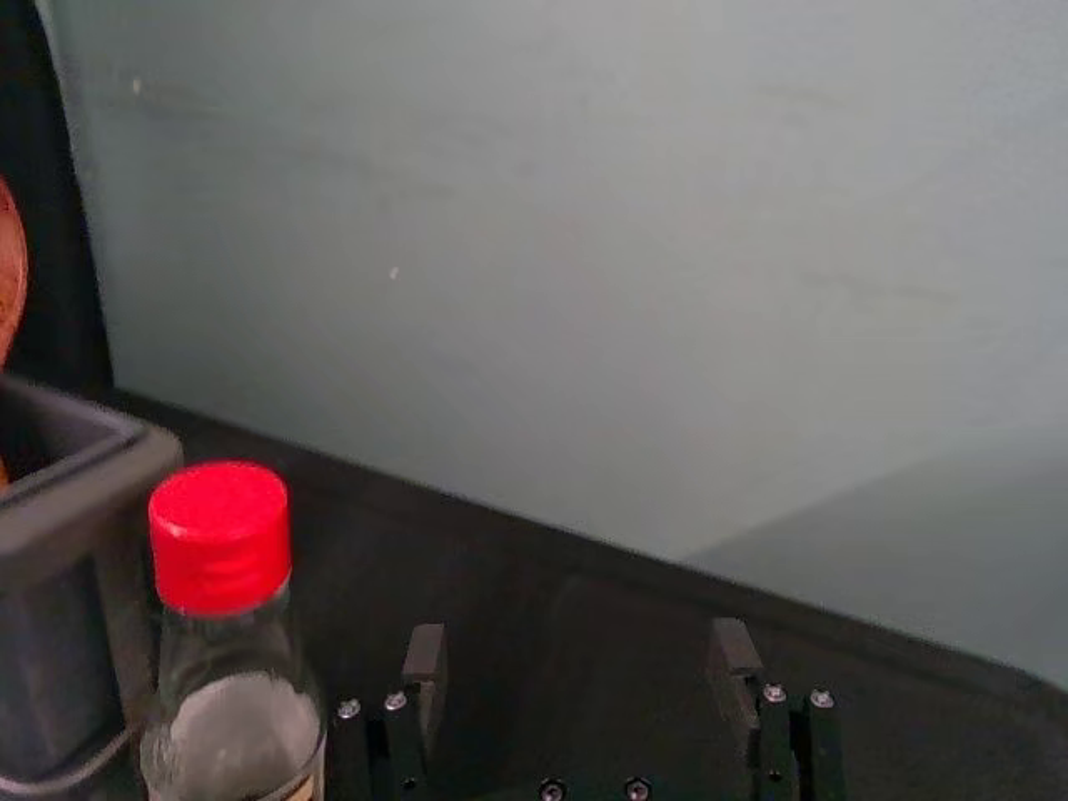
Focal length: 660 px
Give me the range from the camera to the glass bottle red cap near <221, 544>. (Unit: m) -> The glass bottle red cap near <221, 544> appears at a camera distance of 0.138 m.
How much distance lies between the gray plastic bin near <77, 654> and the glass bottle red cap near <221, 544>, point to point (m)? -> The straight-line distance between the gray plastic bin near <77, 654> and the glass bottle red cap near <221, 544> is 0.081 m.
